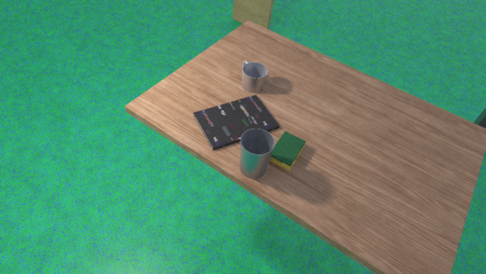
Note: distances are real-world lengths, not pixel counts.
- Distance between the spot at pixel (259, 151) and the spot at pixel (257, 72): 14.0 inches
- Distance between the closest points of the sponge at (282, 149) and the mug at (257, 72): 8.2 inches
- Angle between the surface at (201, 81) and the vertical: 90 degrees
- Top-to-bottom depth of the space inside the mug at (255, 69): 2.7 inches
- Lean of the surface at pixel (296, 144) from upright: 90 degrees
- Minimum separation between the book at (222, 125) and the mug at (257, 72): 0.7 inches
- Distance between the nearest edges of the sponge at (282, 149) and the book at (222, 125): 1.4 inches
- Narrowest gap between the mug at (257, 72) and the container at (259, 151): 10.6 inches
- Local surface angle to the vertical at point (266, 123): 90 degrees
